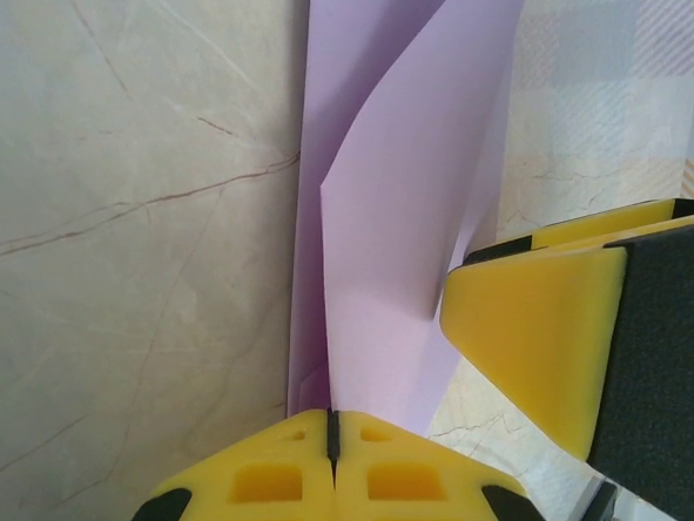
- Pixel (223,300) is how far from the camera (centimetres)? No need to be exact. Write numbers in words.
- Eight centimetres
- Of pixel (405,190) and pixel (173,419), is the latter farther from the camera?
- No
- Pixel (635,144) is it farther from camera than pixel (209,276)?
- Yes
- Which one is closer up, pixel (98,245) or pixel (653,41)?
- Pixel (98,245)
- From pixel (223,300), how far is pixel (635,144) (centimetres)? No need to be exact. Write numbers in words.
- Thirty-one centimetres
